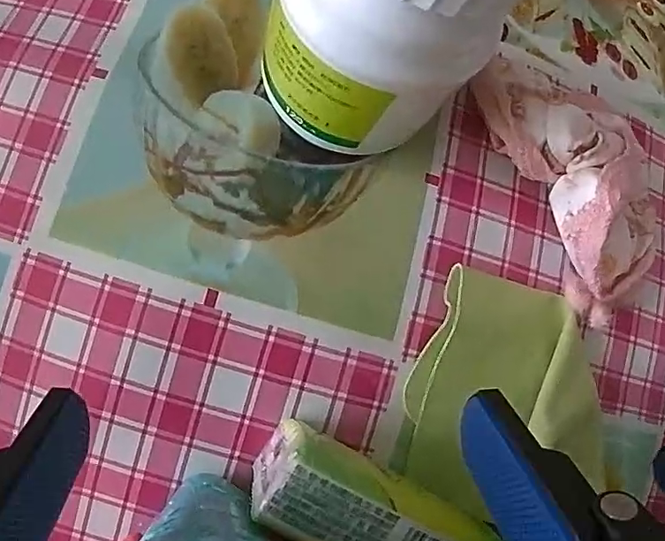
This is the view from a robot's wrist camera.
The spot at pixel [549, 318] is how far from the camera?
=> 173 millimeters
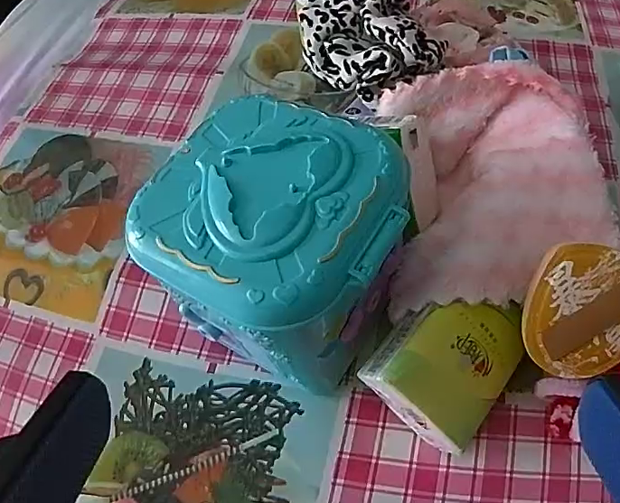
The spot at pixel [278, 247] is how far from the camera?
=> 159 millimeters
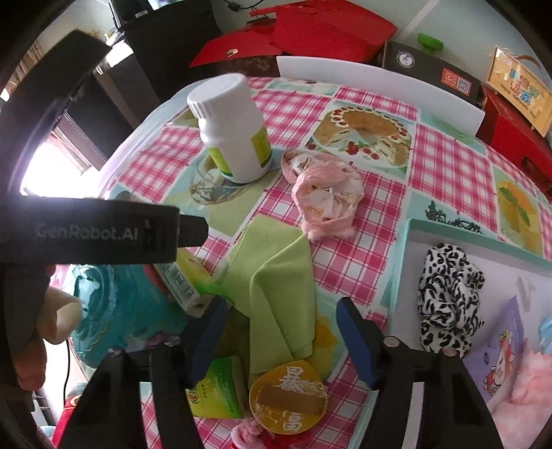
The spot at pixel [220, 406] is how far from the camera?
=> 108 millimeters
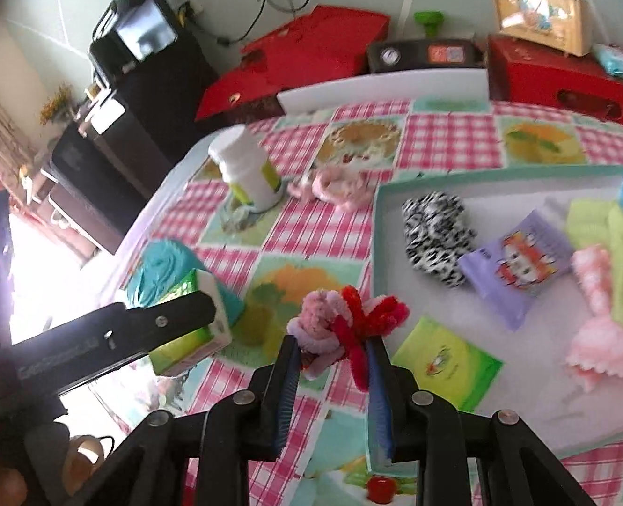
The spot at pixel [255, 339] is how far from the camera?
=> 250 millimeters
